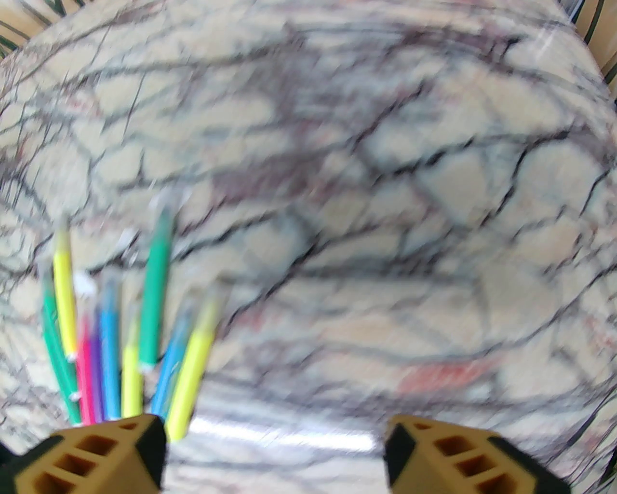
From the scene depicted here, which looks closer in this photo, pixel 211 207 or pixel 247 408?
pixel 247 408

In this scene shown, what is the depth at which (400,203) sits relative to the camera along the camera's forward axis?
0.21 metres

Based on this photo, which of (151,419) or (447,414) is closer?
(151,419)

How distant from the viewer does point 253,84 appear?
0.799ft

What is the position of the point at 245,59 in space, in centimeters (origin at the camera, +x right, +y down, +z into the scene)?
(-2.8, -16.9, 24.9)

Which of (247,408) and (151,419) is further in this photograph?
(247,408)

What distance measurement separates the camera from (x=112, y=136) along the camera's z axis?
0.26 m

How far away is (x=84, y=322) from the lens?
234mm

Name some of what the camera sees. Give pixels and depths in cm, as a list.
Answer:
- pens [111,350]: 22.3 cm

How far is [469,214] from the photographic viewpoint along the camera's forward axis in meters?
0.20

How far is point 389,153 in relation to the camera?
21.7 cm

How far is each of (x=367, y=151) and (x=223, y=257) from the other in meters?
0.13

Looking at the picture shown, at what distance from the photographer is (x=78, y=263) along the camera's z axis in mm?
252

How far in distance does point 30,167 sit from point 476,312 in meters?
0.47

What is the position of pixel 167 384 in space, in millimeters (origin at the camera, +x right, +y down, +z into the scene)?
(-80, 98, 212)

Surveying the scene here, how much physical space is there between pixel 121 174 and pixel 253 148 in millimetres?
121

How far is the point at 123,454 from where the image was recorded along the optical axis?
0.06 meters

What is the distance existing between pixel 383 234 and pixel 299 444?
0.525 feet
